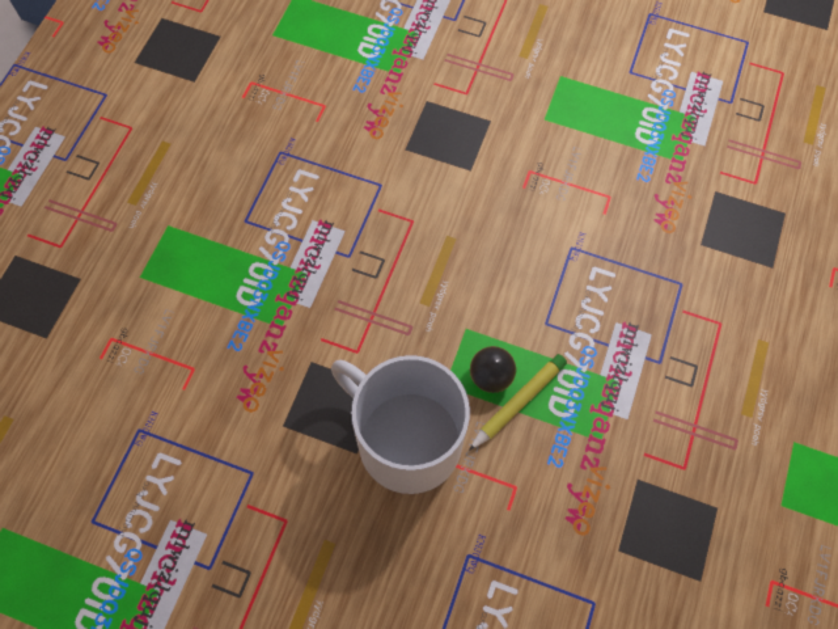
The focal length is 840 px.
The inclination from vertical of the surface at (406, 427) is 90°.
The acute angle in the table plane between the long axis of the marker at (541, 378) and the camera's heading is 44°.
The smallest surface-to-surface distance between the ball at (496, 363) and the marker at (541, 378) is 1cm.
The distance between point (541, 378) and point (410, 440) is 12cm.
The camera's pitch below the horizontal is 68°.
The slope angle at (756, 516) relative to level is 0°.
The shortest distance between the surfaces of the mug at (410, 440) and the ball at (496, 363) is 3cm.
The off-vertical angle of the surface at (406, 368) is 0°.
